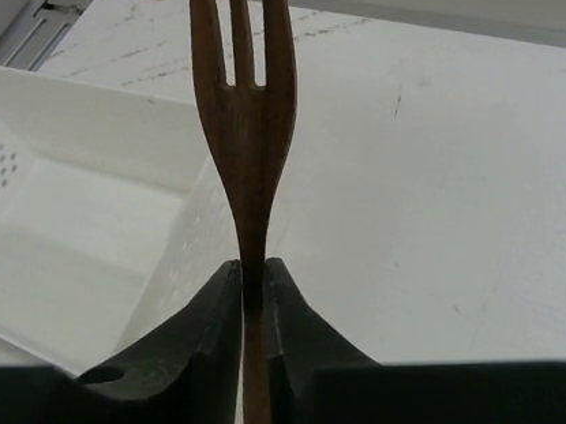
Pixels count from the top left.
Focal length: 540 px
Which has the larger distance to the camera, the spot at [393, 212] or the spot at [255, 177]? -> The spot at [393, 212].
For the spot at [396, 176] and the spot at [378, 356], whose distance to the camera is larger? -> The spot at [396, 176].
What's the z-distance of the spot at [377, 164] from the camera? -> Approximately 12.4 inches.
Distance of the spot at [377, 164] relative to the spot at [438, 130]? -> Approximately 1.6 inches.
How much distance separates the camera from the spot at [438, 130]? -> Approximately 12.4 inches.
